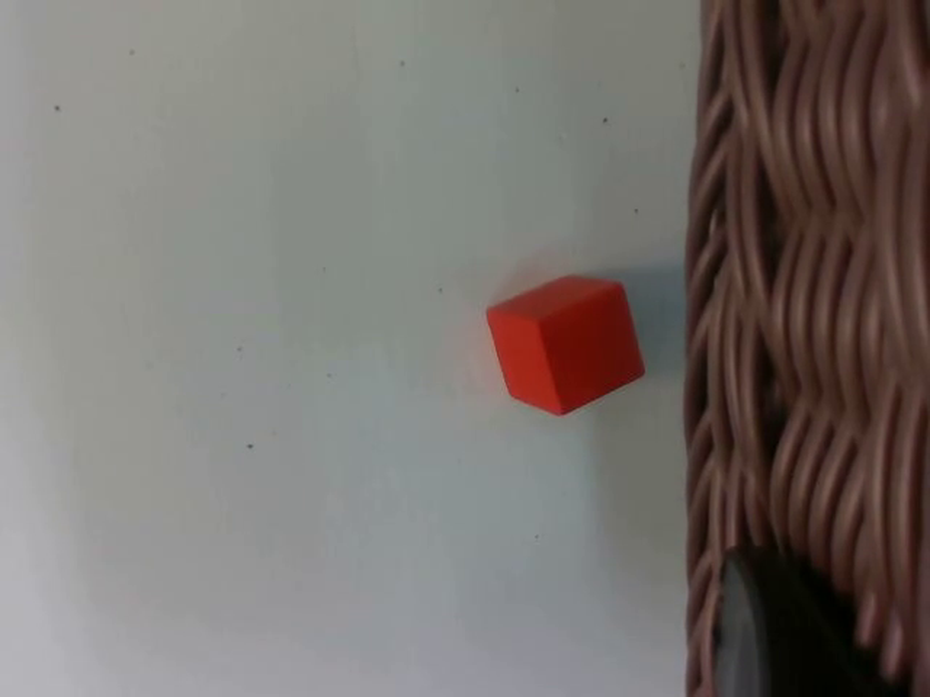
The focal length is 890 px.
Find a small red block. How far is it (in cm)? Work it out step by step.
Pixel: (563, 334)
Opposite edges: (500, 364), (632, 325)
Size in the image = √((632 - 500)² + (364 - 325)²) = 138 px
Actual size ≈ 3.9 cm
Distance = focal length × actual size / size in the image = 890 × 3.9 / 138 = 25.2 cm
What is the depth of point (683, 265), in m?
0.29
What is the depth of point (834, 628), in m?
0.12
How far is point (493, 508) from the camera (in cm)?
26.7
